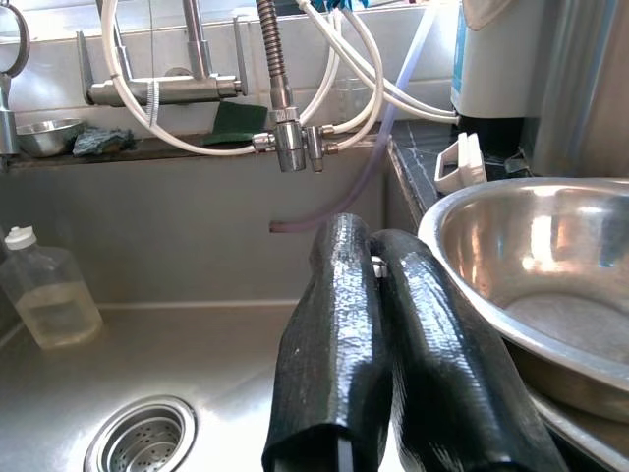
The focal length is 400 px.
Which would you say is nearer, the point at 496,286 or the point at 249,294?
the point at 496,286

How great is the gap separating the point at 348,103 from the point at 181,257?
0.297 m

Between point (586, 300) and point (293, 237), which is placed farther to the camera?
point (293, 237)

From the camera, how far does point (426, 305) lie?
0.210 ft

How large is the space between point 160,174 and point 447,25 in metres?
0.369

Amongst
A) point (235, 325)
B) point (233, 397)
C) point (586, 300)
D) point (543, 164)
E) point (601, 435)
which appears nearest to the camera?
point (601, 435)

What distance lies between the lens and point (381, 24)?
16.83 inches

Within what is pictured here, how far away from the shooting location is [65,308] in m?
0.500

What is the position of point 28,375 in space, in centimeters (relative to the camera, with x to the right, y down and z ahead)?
(-35.8, 17.6, 48.5)

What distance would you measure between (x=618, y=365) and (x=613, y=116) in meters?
0.192

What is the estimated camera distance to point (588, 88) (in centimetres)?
22.8

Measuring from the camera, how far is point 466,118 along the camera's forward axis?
364 mm

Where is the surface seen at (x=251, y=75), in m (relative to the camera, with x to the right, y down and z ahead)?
(-0.075, -0.187, 0.460)

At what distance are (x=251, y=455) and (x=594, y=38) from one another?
42.5 cm

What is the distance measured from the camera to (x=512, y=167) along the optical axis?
28.9cm

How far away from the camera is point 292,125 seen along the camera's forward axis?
0.321 meters

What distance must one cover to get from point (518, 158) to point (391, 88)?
0.517 ft

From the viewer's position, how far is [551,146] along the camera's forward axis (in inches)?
9.99

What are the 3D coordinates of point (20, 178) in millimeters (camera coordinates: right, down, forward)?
(-372, -70, 489)

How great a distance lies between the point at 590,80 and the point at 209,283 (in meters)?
0.475

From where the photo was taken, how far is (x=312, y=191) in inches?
18.62

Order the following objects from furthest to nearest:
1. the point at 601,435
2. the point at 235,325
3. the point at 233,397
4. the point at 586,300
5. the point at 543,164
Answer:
1. the point at 235,325
2. the point at 233,397
3. the point at 543,164
4. the point at 586,300
5. the point at 601,435

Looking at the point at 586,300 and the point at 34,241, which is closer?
the point at 586,300
